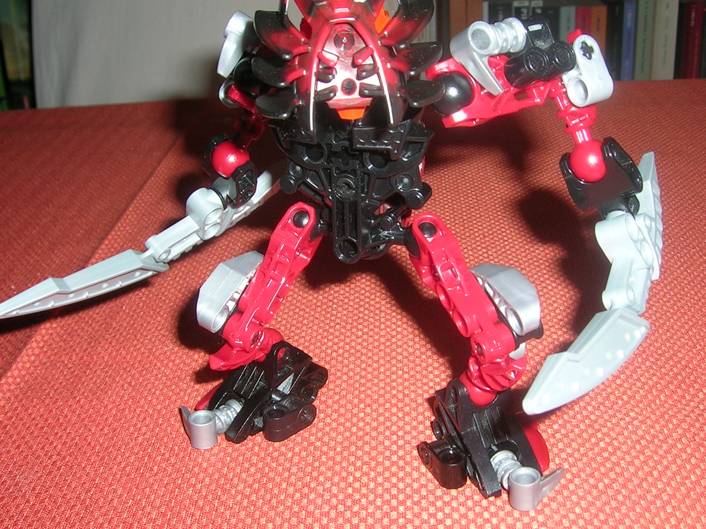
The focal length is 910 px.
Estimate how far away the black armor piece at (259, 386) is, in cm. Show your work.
Endpoints: (224, 433), (326, 368)
Actual span: about 3.3 cm
Span in pixels = sqrt((326 - 224)^2 + (433 - 368)^2) = 121 px
Distance from the camera = focal length * actual span / span in pixels = 910 * 3.3 / 121 = 24.8 cm
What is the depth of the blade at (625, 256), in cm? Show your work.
Endpoints: (652, 152), (545, 412)
Actual span: about 6.7 cm
Span in pixels = sqrt((652 - 545)^2 + (412 - 152)^2) = 281 px
Distance from the camera = focal length * actual span / span in pixels = 910 * 6.7 / 281 = 21.7 cm
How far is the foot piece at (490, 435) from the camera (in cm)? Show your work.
Endpoints: (418, 449), (546, 449)
Actual span: about 3.3 cm
Span in pixels = 546 - 418 = 128 px
Distance from the camera = focal length * actual span / span in pixels = 910 * 3.3 / 128 = 23.5 cm
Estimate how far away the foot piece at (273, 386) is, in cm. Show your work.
Endpoints: (224, 433), (325, 368)
Actual span: about 3.3 cm
Span in pixels = sqrt((325 - 224)^2 + (433 - 368)^2) = 120 px
Distance from the camera = focal length * actual span / span in pixels = 910 * 3.3 / 120 = 25.0 cm
